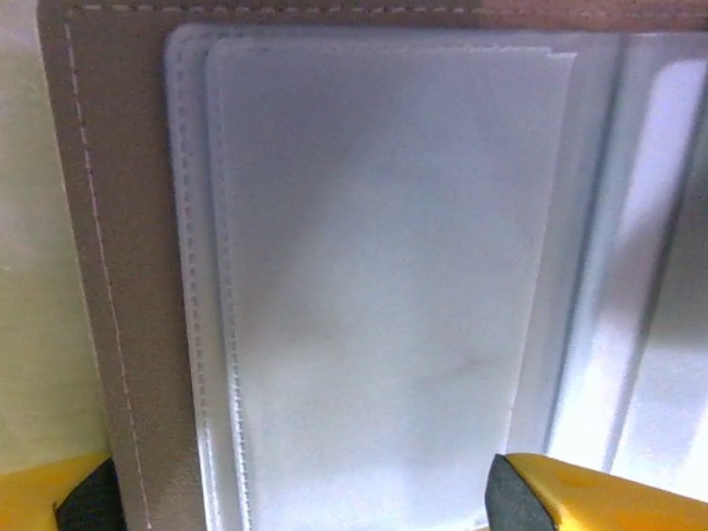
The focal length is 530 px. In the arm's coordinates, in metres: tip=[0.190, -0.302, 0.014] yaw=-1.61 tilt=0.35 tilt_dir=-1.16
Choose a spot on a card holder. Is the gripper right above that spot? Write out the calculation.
Card holder: pixel (115, 226)
Where the gripper would land: (309, 446)
Gap right in the picture ≈ -0.028 m
Gap up in the picture ≈ 0.043 m
Picture right, in the arm's axes = (cos(yaw), sin(yaw)) = (cos(-1.61), sin(-1.61)) = (-0.039, -0.999)
Picture up, in the arm's axes = (-sin(yaw), cos(yaw)) = (0.999, -0.039)
Move = gap right × picture right + gap up × picture up = -0.028 × (-0.039, -0.999) + 0.043 × (0.999, -0.039) = (0.044, 0.026) m
Target = tip + move = (0.190, -0.302) + (0.044, 0.026) = (0.234, -0.276) m
Length of the move = √(0.044² + 0.026²) = 0.051 m
Lined up (within 0.02 m)? 0.051 ≥ 0.02, so no
